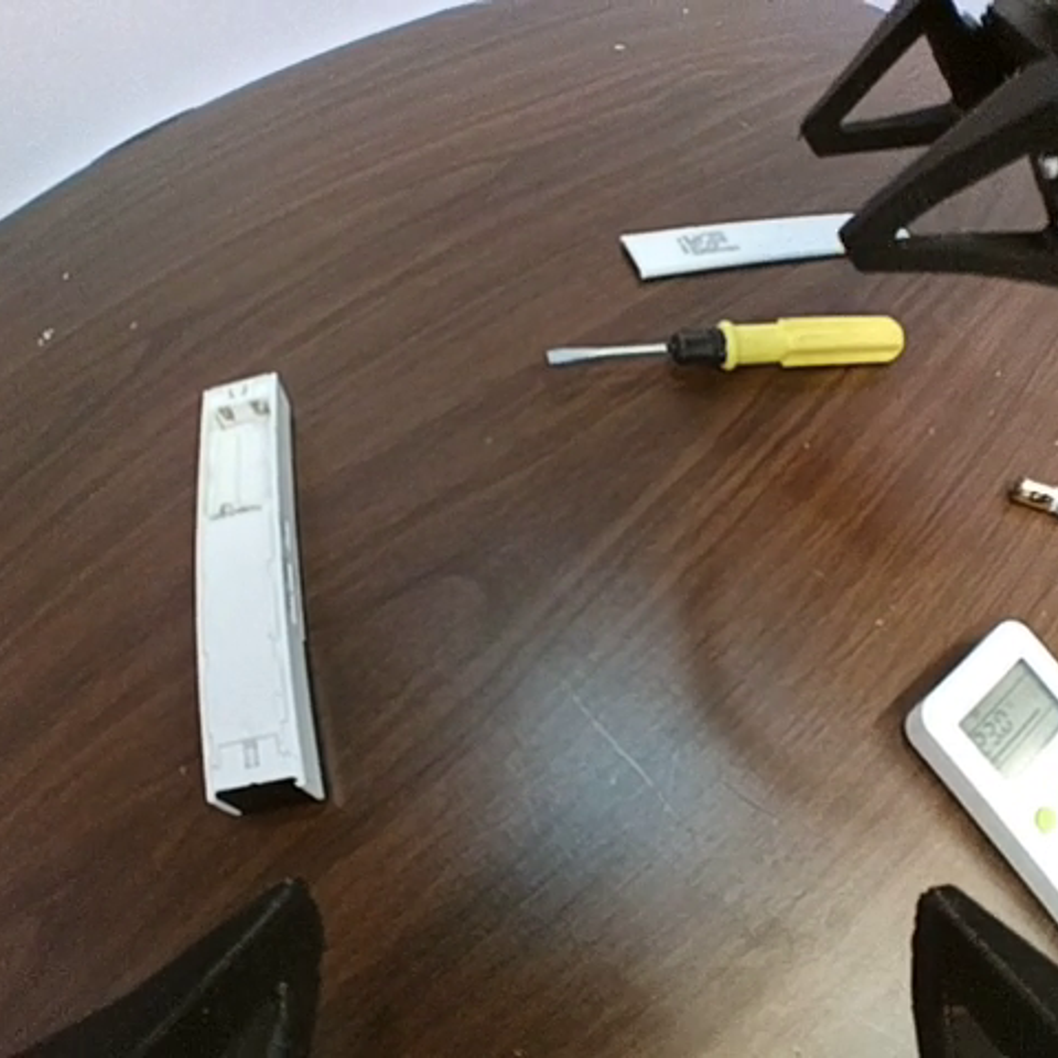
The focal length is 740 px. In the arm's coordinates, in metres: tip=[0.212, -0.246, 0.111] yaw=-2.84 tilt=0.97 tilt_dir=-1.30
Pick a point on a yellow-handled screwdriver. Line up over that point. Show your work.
Yellow-handled screwdriver: pixel (816, 340)
Going straight down, the gripper lands at: (597, 946)
Error right in the image ≈ 0.082 m
Error up in the image ≈ 0.213 m
Image right, in the arm's axes = (cos(yaw), sin(yaw)) = (cos(-2.84), sin(-2.84)) = (-0.955, -0.297)
Image up, in the arm's axes = (-sin(yaw), cos(yaw)) = (0.297, -0.955)
Move = error right × image right + error up × image up = 0.082 × (-0.955, -0.297) + 0.213 × (0.297, -0.955) = (-0.015, -0.228) m
Target = tip + move = (0.212, -0.246) + (-0.015, -0.228) = (0.197, -0.474) m
Distance to move = √((-0.015)² + (-0.228)²) = 0.228 m
Lined up before the move (within 0.02 m)? 0.228 ≥ 0.02, so no
